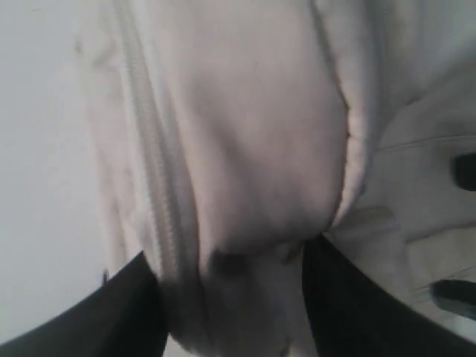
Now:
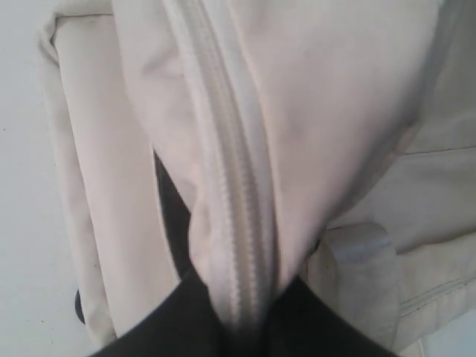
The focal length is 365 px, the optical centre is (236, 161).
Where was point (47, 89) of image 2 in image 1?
[76, 83]
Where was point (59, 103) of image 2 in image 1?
[86, 94]
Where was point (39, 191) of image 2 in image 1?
[69, 174]
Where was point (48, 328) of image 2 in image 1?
[78, 297]
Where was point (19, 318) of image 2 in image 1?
[52, 287]
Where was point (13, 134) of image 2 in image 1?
[48, 124]
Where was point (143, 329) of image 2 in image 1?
on the gripper
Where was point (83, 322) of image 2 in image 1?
hidden
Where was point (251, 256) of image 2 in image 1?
moved
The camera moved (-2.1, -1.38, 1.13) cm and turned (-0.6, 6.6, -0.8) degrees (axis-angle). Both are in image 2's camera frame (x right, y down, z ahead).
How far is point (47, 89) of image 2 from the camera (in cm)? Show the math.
Match in image 1: (76, 83)
Lens distortion: small
Without the rotation = (76, 83) rotated by (0.6, -6.6, 0.8) degrees = (24, 71)
Parallax in x = 24 − 47 = -23 px
Pixels from centre = 24 − 236 = -212 px
Depth = (focal length × move right − pixels from centre × move ahead) / parallax = (365 × (-2.1) − (-212) × 1.13) / (-23) = (-766.5 − (-239.56)) / (-23) = -526.94 / (-23) = 22.9 cm
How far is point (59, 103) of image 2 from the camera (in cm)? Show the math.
Match in image 1: (86, 94)
Lens distortion: small
Without the rotation = (86, 94) rotated by (0.6, -6.6, 0.8) degrees = (35, 84)
Parallax in x = 35 − 59 = -24 px
Pixels from centre = 35 − 236 = -201 px
Depth = (focal length × move right − pixels from centre × move ahead) / parallax = (365 × (-2.1) − (-201) × 1.13) / (-24) = (-766.5 − (-227.13)) / (-24) = -539.37 / (-24) = 22.5 cm
